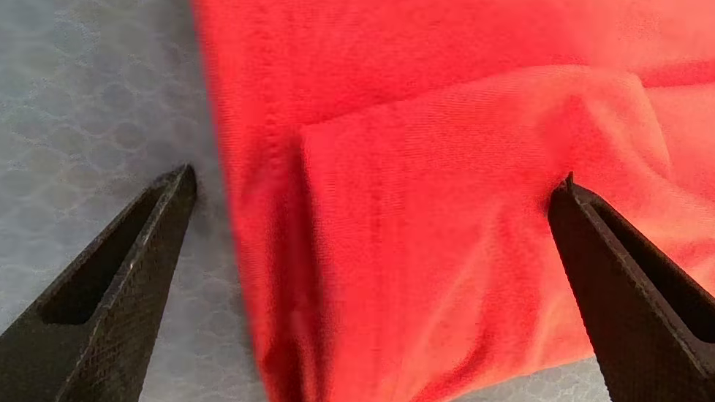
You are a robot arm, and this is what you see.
Q1. Find the real distance, not the image one, between point [198, 196] and point [595, 28].
A1. 11.5 cm

Q2. I need to know which of point [595, 28] and point [26, 45] is farther from the camera.
A2. point [595, 28]

Q3. Say the depth of point [54, 72].
A3. 9.7 cm

